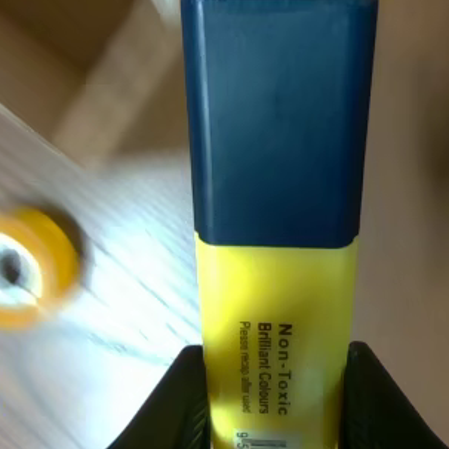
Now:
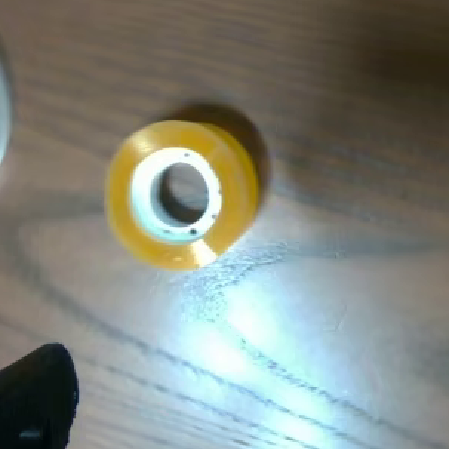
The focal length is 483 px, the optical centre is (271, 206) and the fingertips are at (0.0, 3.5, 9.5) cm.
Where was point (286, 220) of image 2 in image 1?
[85, 308]
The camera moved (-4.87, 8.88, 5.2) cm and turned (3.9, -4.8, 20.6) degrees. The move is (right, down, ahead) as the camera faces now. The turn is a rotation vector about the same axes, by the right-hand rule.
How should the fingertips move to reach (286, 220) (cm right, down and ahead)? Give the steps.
In image 1: (85, 308)
Lens distortion: small
Without the rotation = (85, 308) rotated by (-3.9, 4.8, -20.6) degrees = (179, 391)
Shift in y = 391 − 220 = 171 px
Pixels from centre = 391 − 206 = 185 px
Depth = (focal length × move down − pixels from centre × move ahead) / shift = (483 × 8.88 − 185 × 5.2) / 171 = (4289.04 − 962) / 171 = 3327.04 / 171 = 19.5 cm
Right of the camera = (x − centre x) × depth / focal length = (286 − 271) × 19.5 / 483 = 0.6 cm
Down from the camera = (y − centre y) × depth / focal length = (220 − 206) × 19.5 / 483 = 0.6 cm
From the fingertips = (right, down, depth) − fingertips = (0.6, 0.6, 19.5) − (0.0, 3.5, 9.5) = (0.6, -2.9, 10.0) cm
Between the fingers? no
